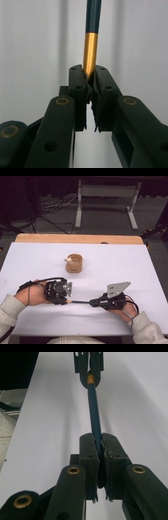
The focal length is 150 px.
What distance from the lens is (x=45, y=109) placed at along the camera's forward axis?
0.155 meters

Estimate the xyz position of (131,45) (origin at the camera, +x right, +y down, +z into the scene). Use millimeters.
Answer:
(48, -39, 157)

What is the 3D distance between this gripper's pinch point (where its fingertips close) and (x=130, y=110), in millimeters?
45

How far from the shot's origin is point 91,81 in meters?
0.101

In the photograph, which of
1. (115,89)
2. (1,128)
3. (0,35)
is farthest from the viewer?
(0,35)

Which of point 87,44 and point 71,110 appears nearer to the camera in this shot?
point 71,110

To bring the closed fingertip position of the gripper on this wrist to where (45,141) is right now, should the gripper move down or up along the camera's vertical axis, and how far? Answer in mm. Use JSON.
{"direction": "down", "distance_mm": 18}

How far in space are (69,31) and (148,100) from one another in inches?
4.23

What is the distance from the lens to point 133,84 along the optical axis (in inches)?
6.29

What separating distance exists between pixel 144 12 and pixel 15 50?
0.136 meters

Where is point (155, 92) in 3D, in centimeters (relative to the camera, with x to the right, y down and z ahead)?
(7.5, 0.9, 16.2)

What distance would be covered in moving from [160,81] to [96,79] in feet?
0.316

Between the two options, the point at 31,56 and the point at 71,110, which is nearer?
the point at 71,110

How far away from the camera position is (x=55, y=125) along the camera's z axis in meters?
0.061

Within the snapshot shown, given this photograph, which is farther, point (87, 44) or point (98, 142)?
point (98, 142)

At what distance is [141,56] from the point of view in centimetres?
15.9

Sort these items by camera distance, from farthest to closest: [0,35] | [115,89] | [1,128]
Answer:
[0,35], [115,89], [1,128]

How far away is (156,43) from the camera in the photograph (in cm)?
15.9

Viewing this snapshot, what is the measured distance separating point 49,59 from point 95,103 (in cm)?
8.2

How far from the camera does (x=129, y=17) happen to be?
0.510 ft

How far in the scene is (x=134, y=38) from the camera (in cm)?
15.7

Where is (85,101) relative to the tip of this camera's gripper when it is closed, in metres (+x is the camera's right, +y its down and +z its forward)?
(-0.003, 0.008, -0.026)

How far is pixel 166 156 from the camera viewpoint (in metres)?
0.049

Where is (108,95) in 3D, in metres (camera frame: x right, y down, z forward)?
(0.013, 0.006, 0.083)

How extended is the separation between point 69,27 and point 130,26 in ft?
0.205

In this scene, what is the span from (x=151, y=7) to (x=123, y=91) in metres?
0.090

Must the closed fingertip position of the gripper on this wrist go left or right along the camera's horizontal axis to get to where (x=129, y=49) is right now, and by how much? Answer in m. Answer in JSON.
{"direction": "right", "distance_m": 0.042}
